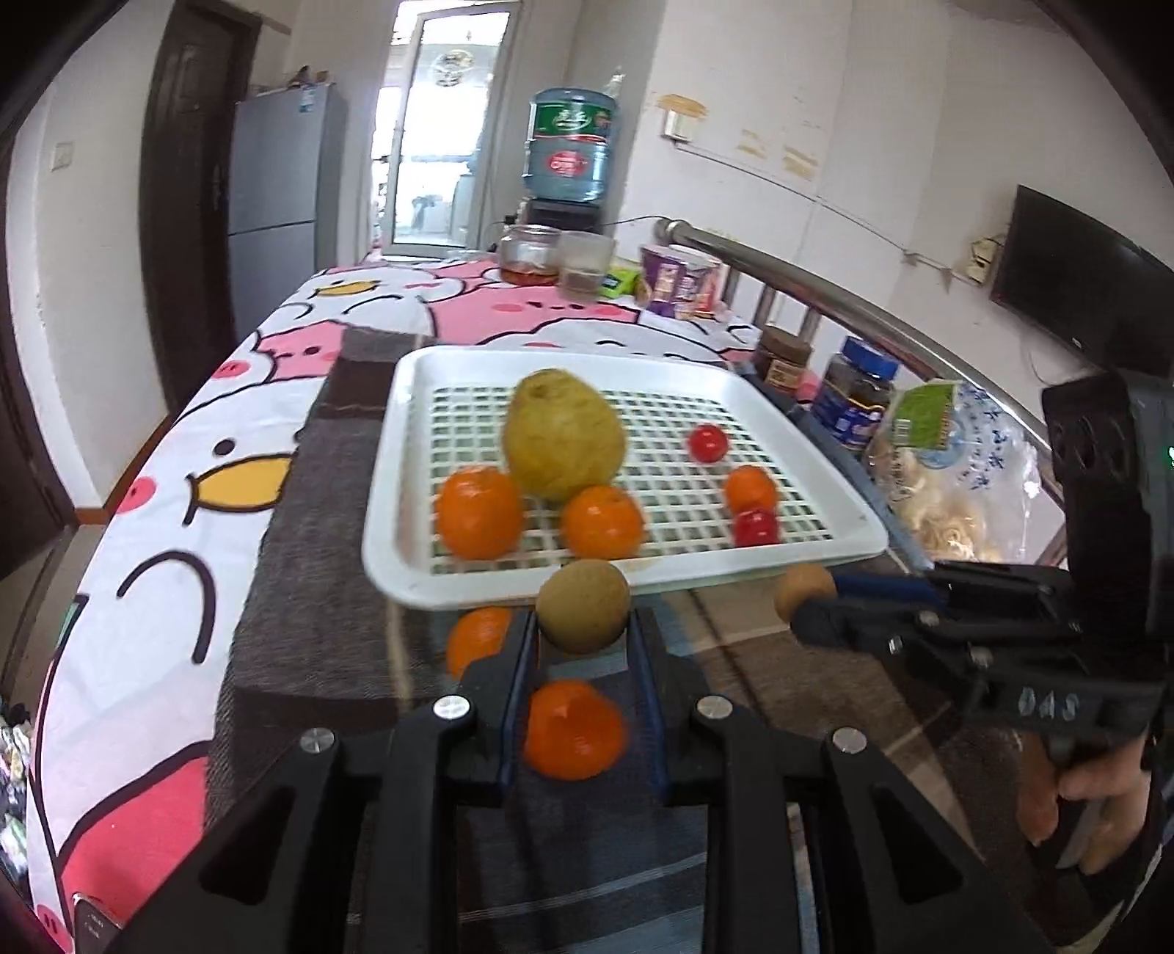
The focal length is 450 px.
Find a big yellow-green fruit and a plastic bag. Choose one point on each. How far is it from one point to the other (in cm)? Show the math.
Big yellow-green fruit: pixel (564, 442), depth ≈ 21.9 cm
Plastic bag: pixel (955, 468), depth ≈ 29.3 cm
Difference across the image ≈ 33.6 cm
Depth difference = 29.3 - 21.9 = 7.4 cm
Total distance = √(difference across the image² + depth difference²) = √(33.6² + 7.4²) = 34.4 cm
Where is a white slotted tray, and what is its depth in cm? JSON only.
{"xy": [450, 395], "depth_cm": 33.8}
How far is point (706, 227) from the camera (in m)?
1.157
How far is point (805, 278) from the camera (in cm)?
65.7
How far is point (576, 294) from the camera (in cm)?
65.6
